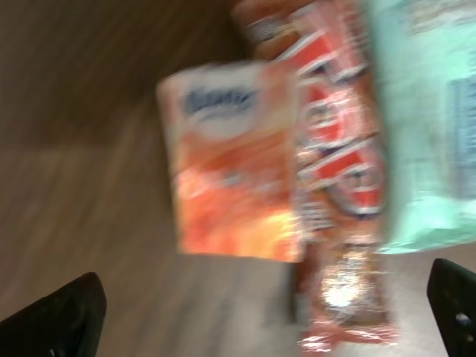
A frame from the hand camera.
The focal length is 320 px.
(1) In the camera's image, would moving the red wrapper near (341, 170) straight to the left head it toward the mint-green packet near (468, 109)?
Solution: No
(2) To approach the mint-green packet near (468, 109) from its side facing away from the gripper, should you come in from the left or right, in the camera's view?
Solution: Right
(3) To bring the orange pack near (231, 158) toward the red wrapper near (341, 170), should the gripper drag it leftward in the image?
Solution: No
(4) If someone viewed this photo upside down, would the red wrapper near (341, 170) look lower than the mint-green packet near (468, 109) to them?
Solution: No
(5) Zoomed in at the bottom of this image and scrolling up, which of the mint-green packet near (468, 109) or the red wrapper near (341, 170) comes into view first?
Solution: The red wrapper
